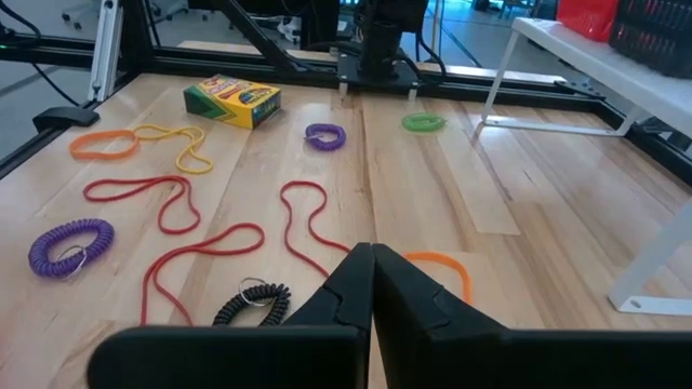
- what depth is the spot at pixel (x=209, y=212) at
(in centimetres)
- 30.1 cm.
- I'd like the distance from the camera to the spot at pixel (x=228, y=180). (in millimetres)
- 338 mm.
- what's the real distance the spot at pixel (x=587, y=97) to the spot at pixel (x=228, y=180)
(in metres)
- 0.584 m.
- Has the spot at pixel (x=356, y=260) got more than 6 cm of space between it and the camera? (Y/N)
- Y.
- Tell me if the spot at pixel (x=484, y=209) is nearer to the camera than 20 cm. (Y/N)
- N.
